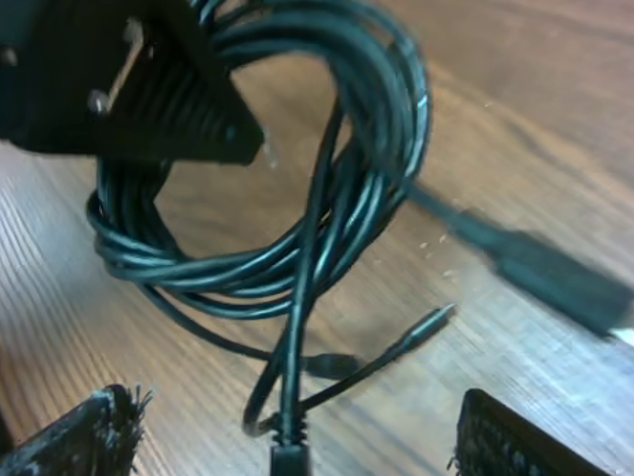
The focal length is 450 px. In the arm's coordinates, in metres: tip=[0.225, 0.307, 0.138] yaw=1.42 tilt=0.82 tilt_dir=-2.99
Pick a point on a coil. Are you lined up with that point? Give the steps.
Coil: pixel (279, 262)
Where the gripper would land if lowered straight down: (306, 410)
Gap right in the picture ≈ -0.010 m
Gap up in the picture ≈ 0.038 m
Picture right, in the arm's axes = (cos(yaw), sin(yaw)) = (cos(1.42), sin(1.42)) = (0.150, 0.989)
Picture up, in the arm's axes = (-sin(yaw), cos(yaw)) = (-0.989, 0.150)
Move = gap right · picture right + gap up · picture up = -0.010 · (0.150, 0.989) + 0.038 · (-0.989, 0.150) = (-0.039, -0.004) m
New position = tip + move = (0.225, 0.307) + (-0.039, -0.004) = (0.186, 0.303) m
Length of the move = √((-0.039)² + (-0.004)²) = 0.039 m
Lined up (within 0.02 m)? 0.039 ≥ 0.02, so no
